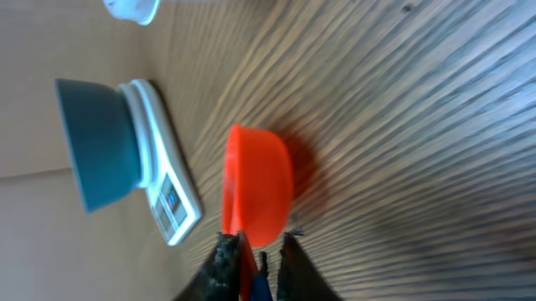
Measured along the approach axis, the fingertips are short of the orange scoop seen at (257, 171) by 37 millimeters.
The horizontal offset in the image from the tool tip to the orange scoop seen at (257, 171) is 4 millimeters to the left.
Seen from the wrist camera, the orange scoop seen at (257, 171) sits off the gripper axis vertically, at 10 millimeters up.
